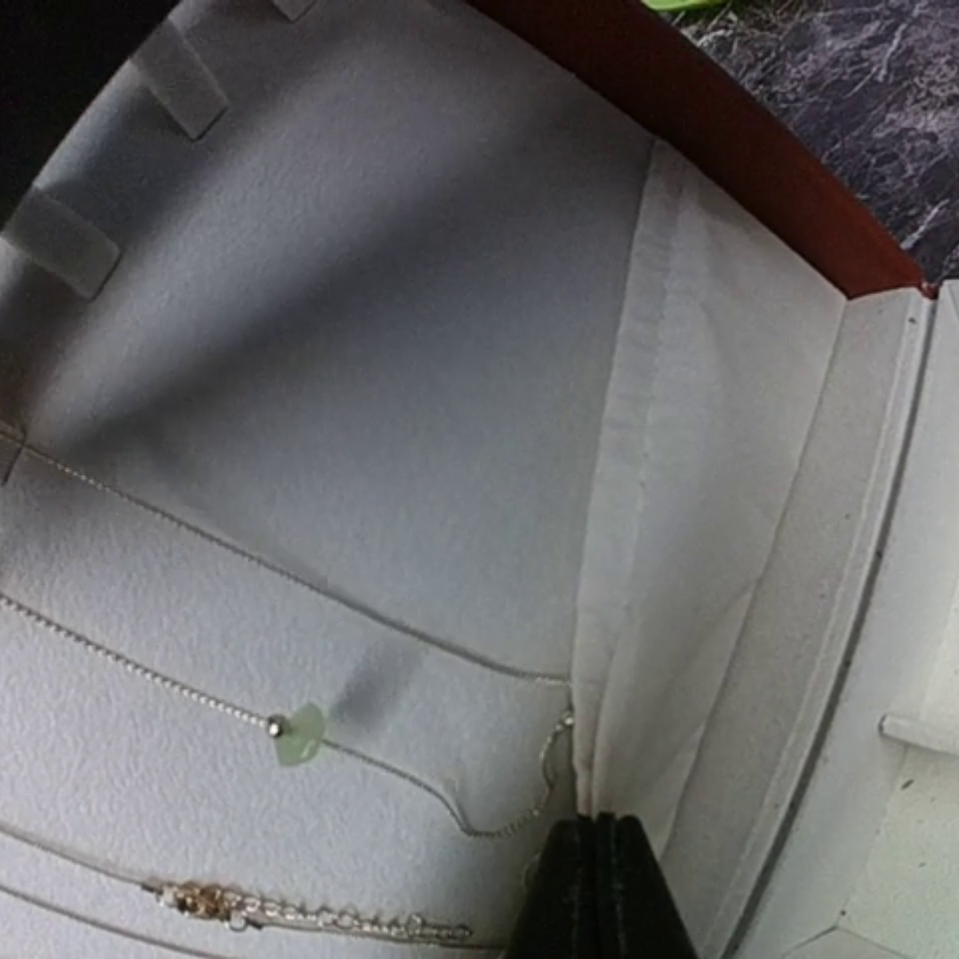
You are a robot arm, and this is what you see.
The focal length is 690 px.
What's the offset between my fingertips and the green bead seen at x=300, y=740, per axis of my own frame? 4.0 centimeters to the left; 2.2 centimeters up; 0.2 centimeters back
